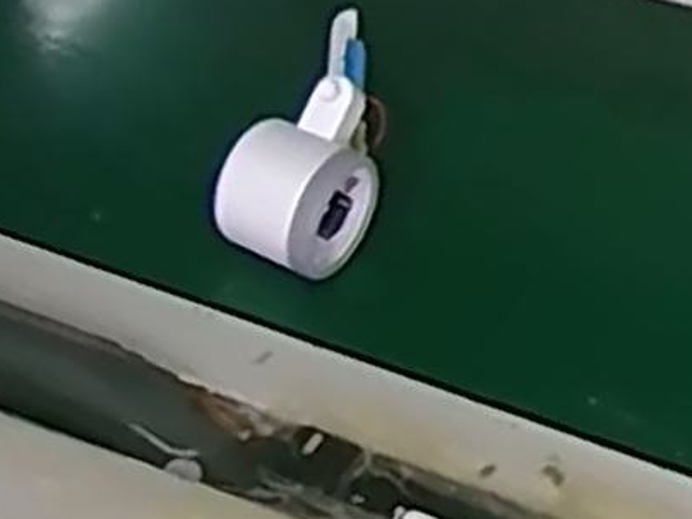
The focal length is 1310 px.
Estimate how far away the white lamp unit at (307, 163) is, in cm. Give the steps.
Edges: (353, 7), (235, 245)
Actual size ≈ 12.4 cm
Size in pixels = √((353 - 235)² + (245 - 7)²) = 266 px
Depth = focal length × actual size / size in pixels = 1310 × 12.4 / 266 = 61.1 cm
